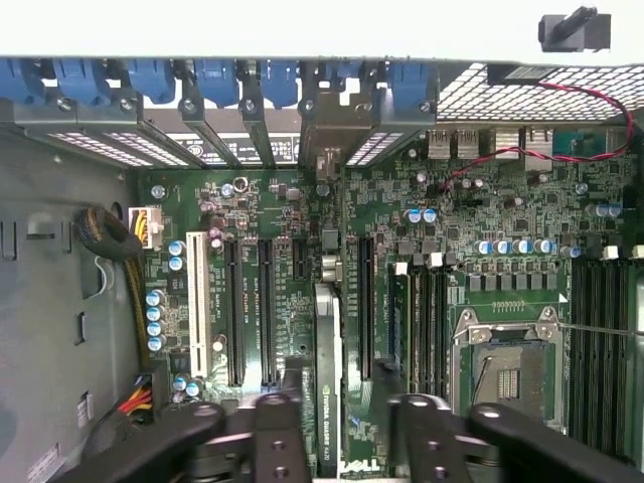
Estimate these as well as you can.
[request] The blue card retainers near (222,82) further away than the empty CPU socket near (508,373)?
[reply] no
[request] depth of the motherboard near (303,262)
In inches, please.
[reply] 9.6 inches or so.
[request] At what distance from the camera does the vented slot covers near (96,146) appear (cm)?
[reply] Approximately 16.7 centimetres.
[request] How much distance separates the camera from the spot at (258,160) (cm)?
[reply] 22.2 centimetres from the camera.
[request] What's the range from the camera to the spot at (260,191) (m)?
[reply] It's 0.244 metres away.
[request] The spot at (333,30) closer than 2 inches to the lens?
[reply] no
